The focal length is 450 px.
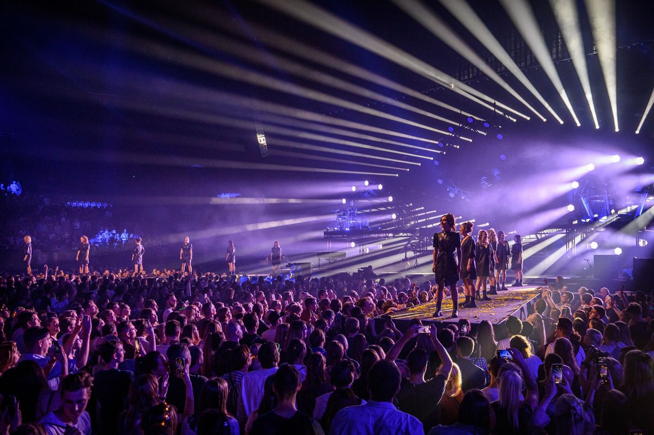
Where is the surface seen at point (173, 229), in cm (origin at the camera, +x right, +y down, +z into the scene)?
(-790, 62, 2322)

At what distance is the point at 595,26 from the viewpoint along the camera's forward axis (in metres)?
12.7

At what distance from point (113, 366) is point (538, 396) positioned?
3.34m

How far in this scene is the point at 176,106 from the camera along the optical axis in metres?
17.1

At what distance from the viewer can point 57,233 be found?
19312mm

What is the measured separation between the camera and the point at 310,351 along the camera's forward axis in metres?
4.26

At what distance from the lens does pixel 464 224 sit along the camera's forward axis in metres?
8.07

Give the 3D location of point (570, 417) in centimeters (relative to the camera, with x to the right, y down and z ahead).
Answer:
(145, 119, 268)

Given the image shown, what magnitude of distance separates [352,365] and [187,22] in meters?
12.7

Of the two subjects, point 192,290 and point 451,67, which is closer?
point 192,290

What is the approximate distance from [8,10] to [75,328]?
1198 centimetres

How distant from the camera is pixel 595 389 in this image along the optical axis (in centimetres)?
340

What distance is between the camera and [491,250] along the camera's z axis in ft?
31.3

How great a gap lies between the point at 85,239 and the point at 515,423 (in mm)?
15769

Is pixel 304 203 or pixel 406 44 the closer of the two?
pixel 406 44

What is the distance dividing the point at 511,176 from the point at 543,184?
1422 mm

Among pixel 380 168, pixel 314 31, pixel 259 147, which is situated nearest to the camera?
pixel 314 31

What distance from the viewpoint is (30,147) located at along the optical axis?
19.2 m

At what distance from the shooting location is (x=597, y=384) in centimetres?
339

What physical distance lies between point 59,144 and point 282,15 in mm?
11841

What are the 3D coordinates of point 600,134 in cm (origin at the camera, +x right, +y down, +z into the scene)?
(938, -284, 1546)

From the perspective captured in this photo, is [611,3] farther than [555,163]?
No

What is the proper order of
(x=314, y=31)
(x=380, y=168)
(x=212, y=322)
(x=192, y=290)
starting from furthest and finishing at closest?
(x=380, y=168)
(x=314, y=31)
(x=192, y=290)
(x=212, y=322)
